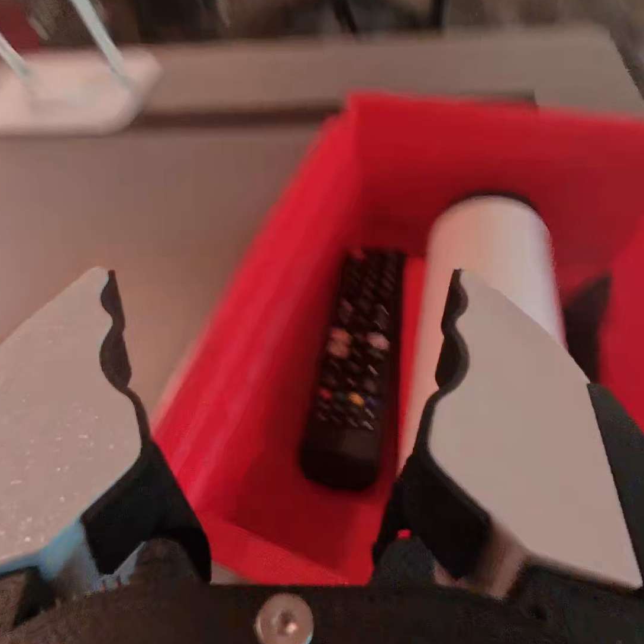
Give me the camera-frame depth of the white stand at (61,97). 0.550 m
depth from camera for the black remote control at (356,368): 0.291 m
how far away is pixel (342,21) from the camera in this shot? 1.989 m
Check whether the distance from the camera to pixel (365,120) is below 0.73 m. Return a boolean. true
